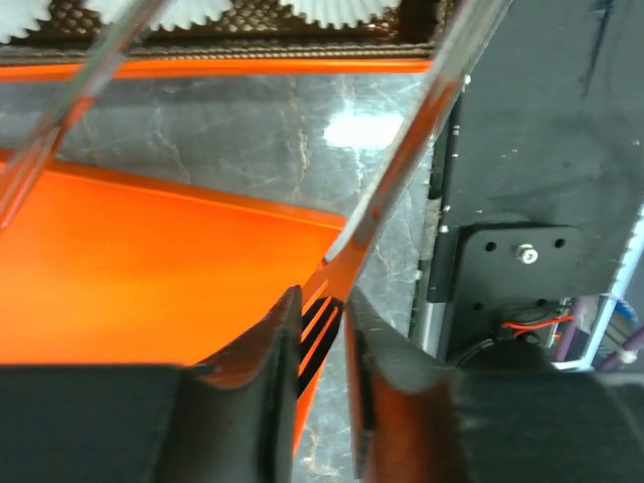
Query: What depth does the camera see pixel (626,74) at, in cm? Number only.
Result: 18.4
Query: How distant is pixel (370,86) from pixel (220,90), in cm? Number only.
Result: 6.6
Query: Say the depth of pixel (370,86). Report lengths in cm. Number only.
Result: 17.6
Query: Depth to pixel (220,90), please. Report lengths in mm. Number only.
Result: 170
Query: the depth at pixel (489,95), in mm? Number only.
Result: 183
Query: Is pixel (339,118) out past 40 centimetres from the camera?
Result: No
